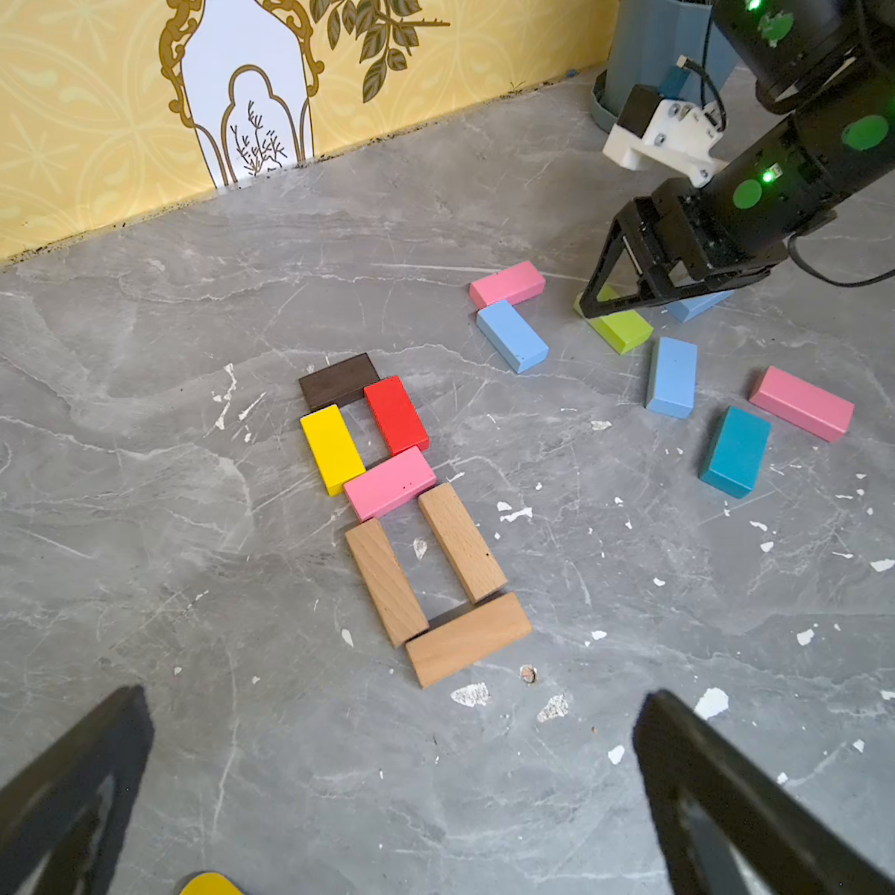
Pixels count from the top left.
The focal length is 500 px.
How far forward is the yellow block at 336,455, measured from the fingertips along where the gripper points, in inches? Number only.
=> 10
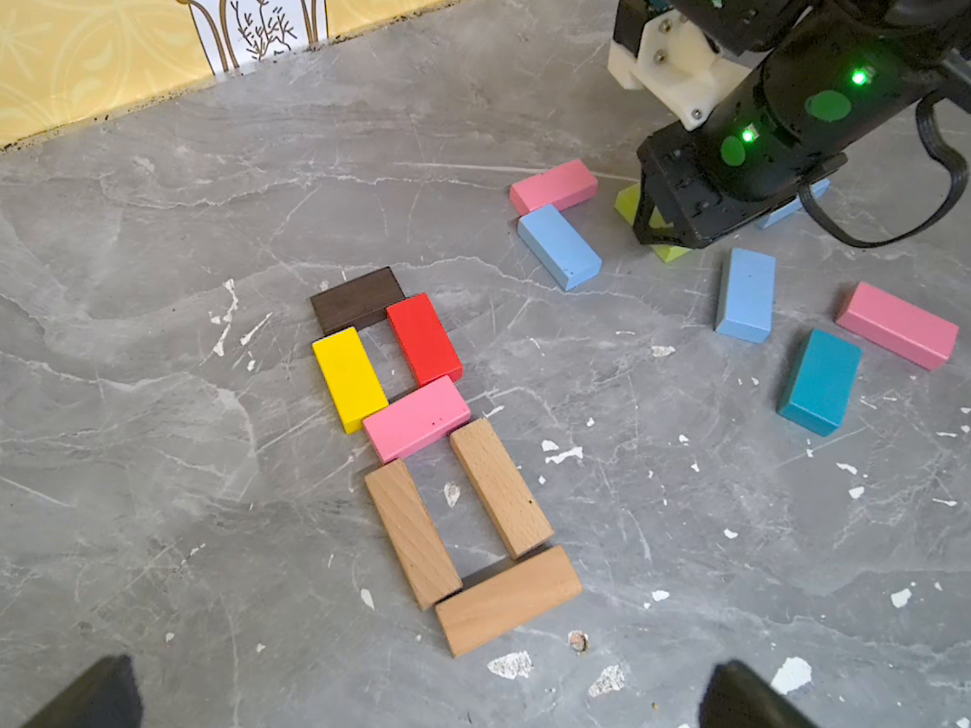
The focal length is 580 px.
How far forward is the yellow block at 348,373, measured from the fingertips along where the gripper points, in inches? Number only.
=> 10
